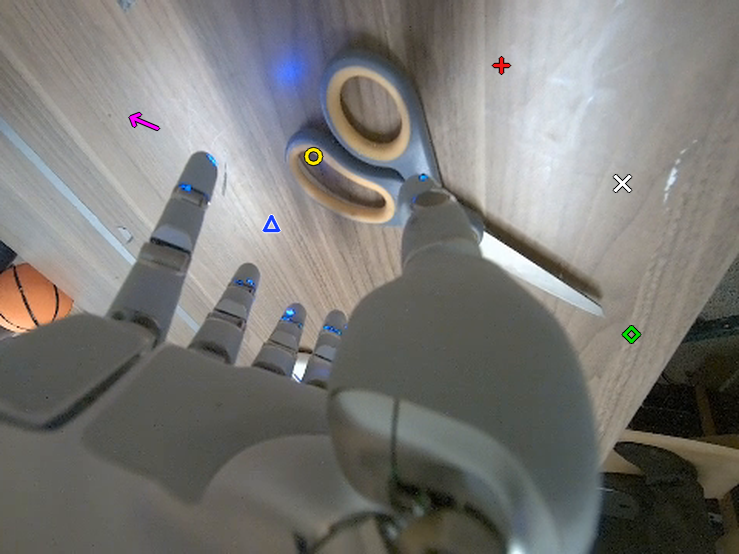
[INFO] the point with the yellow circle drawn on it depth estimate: 195 mm
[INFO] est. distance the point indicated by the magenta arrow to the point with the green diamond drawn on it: 346 mm
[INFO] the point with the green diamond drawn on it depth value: 232 mm
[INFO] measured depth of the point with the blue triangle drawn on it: 249 mm
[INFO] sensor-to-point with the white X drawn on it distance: 167 mm
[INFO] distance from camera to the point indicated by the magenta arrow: 212 mm
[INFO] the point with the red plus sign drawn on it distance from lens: 145 mm
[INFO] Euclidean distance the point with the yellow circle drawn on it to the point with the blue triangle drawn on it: 73 mm
